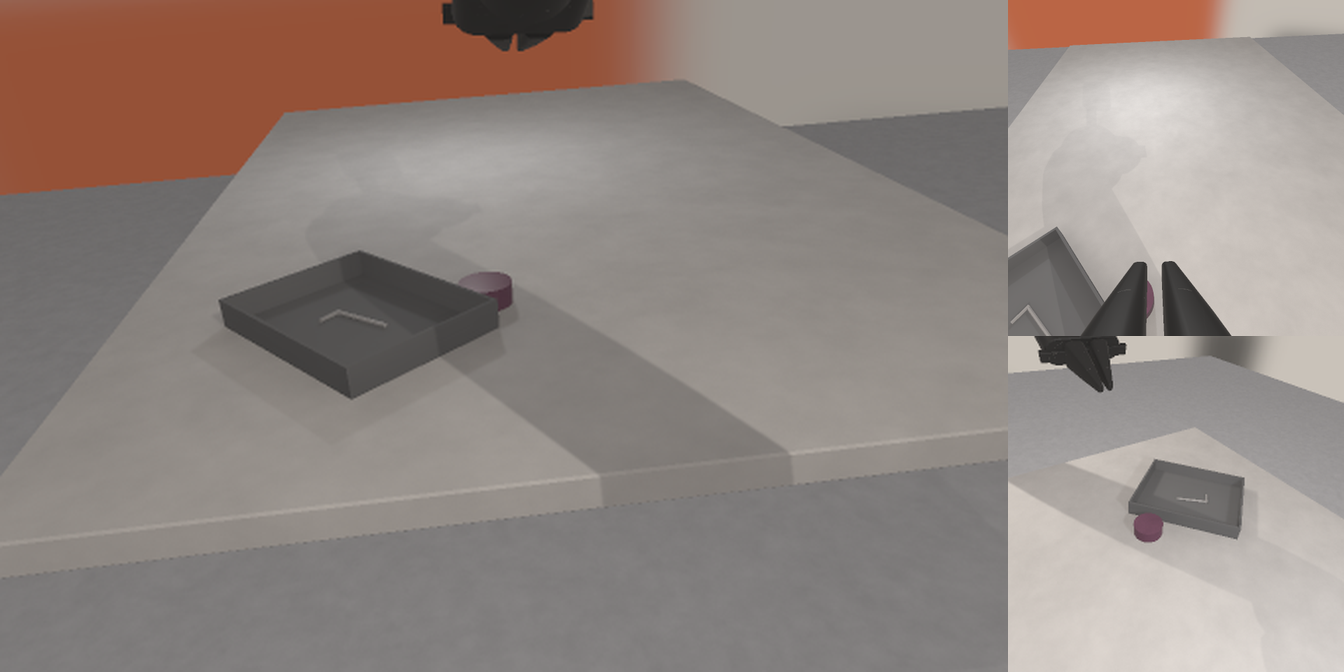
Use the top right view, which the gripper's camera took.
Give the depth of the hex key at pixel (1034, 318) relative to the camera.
Approx. 27.9 cm.

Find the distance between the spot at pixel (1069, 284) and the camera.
Approx. 31.4 cm.

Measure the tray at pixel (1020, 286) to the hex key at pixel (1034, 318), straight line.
Approx. 5.8 cm.

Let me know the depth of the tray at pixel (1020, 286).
Approx. 30.8 cm.

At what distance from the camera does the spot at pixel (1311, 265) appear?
Approx. 35.7 cm.

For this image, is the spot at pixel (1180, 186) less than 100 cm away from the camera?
Yes.

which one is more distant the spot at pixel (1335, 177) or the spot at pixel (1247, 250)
The spot at pixel (1335, 177).

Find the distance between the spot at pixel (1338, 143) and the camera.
Approx. 57.2 cm.

